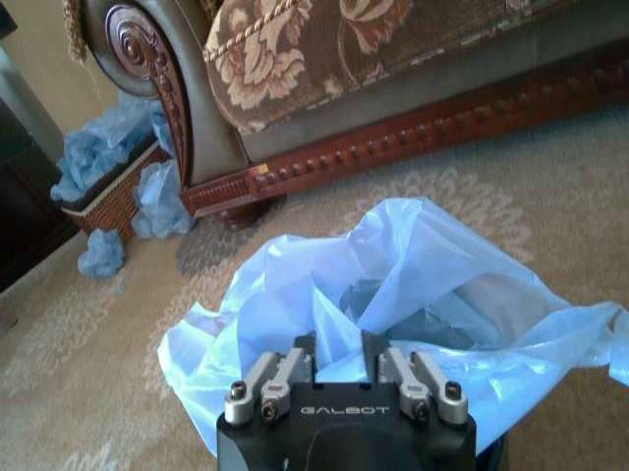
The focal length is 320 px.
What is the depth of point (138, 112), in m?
1.397
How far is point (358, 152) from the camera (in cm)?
76.9
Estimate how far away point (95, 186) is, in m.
1.252
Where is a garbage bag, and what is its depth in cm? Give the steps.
Location: (103, 259)
Edge pixels: (83, 253), (124, 253)
Apparent size = 124 - 83 = 41 px
Real size ≈ 14.7 cm
Depth = focal length × real size / apparent size = 320 × 14.7 / 41 = 114.7 cm
